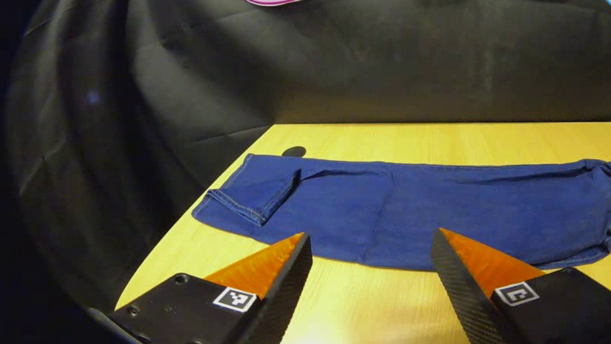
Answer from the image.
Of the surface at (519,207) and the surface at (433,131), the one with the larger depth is the surface at (433,131).
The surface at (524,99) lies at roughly 0.342 m from the camera.
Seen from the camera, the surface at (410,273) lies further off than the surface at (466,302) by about 0.171 m.
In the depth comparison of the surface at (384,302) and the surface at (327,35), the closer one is the surface at (384,302).
